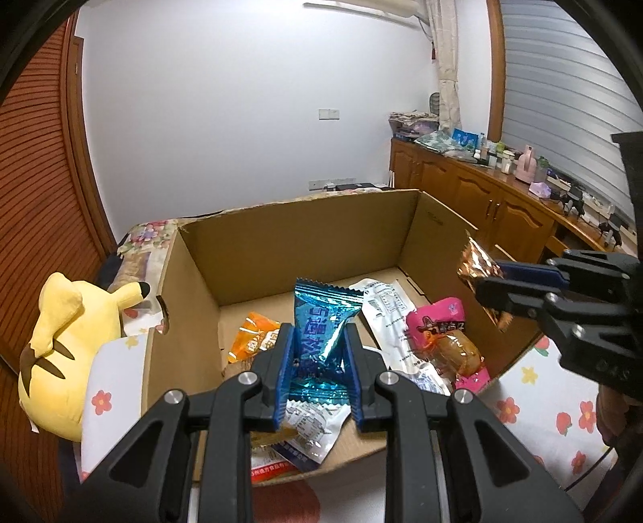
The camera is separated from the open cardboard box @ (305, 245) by 11.4 inches.
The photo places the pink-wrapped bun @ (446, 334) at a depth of 8.8 inches.
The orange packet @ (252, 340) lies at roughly 9.6 inches from the camera.
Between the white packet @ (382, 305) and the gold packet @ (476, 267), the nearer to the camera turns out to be the gold packet.
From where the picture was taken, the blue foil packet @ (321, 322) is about 4.7 inches away.
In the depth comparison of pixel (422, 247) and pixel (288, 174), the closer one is pixel (422, 247).
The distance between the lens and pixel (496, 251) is 7.9 inches.
